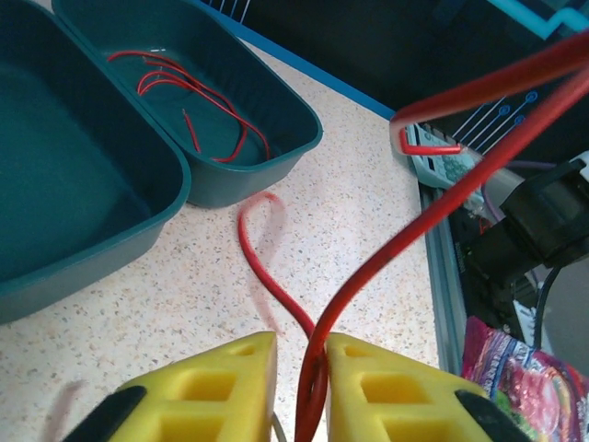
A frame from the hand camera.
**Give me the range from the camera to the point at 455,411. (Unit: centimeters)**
Approximately 5.7 cm

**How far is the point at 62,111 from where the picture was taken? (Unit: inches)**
Approximately 11.8 in

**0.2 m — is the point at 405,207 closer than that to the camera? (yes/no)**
No

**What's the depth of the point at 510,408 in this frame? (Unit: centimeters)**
Approximately 28.0 cm

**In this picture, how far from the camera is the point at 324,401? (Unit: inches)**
Approximately 3.2 in

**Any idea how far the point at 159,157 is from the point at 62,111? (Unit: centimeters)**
Approximately 11.9 cm

